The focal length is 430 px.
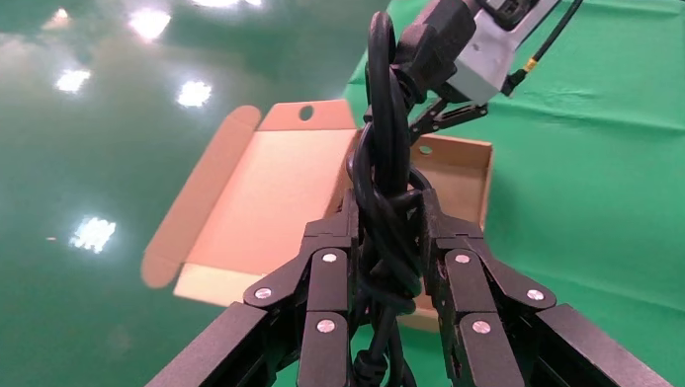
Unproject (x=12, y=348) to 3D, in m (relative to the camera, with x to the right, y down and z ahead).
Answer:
(-0.397, 0.187, 0.532)

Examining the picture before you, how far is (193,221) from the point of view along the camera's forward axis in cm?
58.1

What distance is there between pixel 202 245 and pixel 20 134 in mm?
438

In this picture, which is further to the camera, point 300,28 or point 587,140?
point 300,28

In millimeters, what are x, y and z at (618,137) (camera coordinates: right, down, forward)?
(373, -76, 560)

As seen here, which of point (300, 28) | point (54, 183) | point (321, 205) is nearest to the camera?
point (321, 205)

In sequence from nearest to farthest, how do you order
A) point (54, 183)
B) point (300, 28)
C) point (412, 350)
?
point (412, 350) < point (54, 183) < point (300, 28)

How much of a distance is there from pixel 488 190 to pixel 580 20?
41.2cm

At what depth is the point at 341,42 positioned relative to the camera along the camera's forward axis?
75.9 centimetres

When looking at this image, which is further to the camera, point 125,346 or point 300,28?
point 300,28

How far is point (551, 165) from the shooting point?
55.5 centimetres

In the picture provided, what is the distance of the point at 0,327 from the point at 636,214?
2.597 feet

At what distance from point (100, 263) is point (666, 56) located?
0.868 meters

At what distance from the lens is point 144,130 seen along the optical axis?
0.708 meters

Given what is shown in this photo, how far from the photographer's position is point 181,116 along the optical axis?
71.3cm

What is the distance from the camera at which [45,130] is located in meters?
0.744

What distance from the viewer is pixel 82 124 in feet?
2.423

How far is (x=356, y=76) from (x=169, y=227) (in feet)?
1.191

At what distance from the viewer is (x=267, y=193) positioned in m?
0.579

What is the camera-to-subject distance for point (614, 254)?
0.474 metres

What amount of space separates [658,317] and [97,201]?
0.727 meters

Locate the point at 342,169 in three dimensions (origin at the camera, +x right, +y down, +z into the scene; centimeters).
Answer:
(0.1, -3.2, 56.8)
